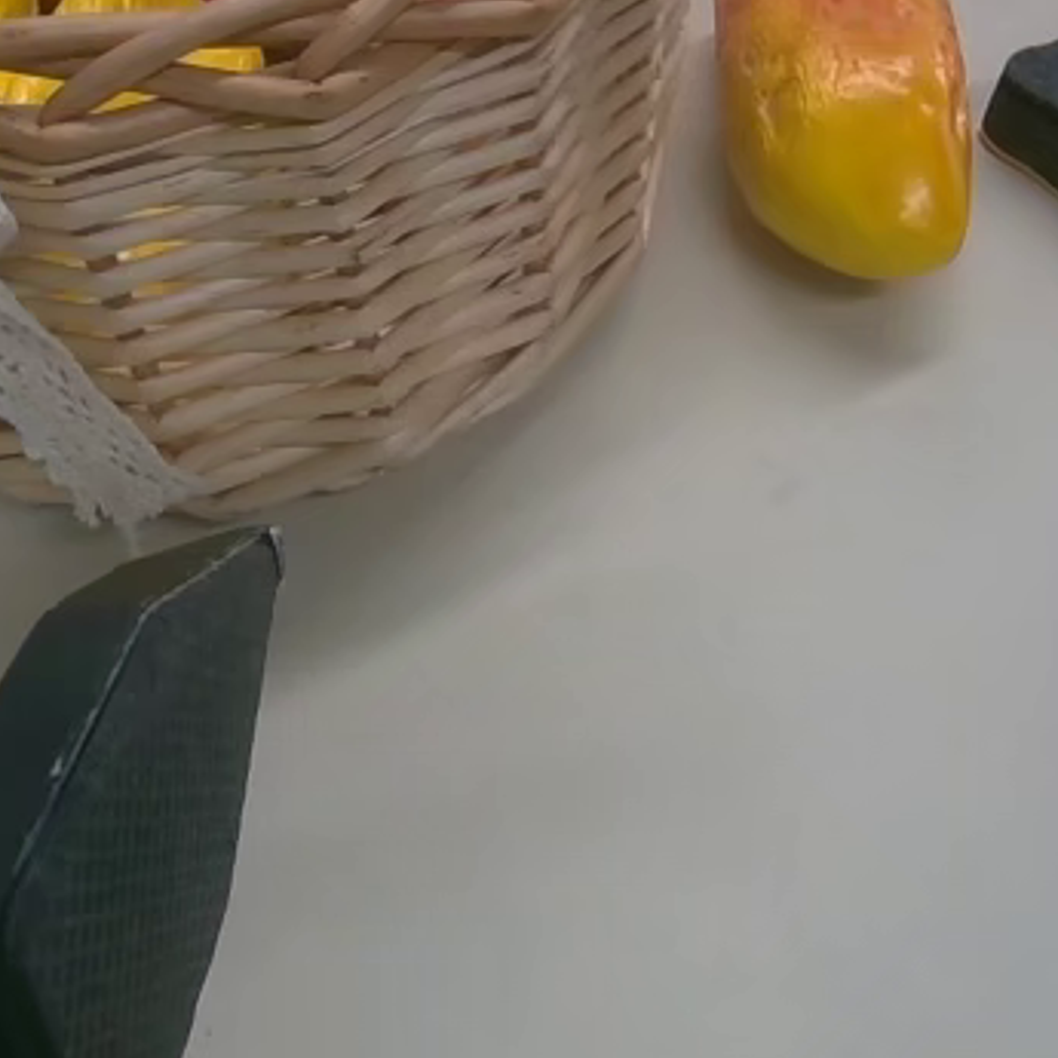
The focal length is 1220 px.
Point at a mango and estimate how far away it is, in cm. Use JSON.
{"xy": [844, 102], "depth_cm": 24.8}
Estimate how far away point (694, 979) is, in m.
0.191
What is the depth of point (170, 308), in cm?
17.6
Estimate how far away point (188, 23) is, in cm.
13.9
